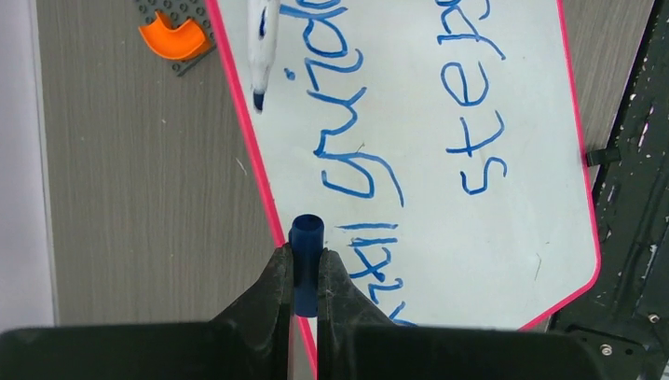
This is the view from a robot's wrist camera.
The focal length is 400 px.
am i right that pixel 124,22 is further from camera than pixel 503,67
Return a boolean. true
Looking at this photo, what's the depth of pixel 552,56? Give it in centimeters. around 35.0 centimeters
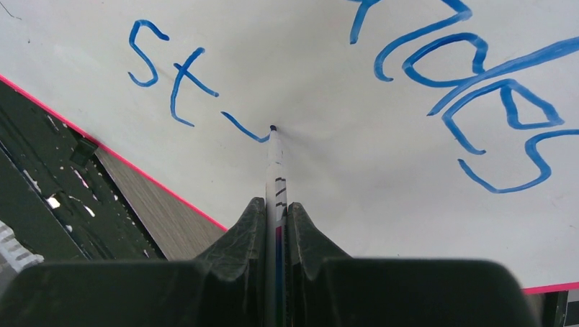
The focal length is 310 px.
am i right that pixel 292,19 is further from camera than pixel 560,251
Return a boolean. false
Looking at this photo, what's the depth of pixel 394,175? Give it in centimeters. around 17.7 centimeters
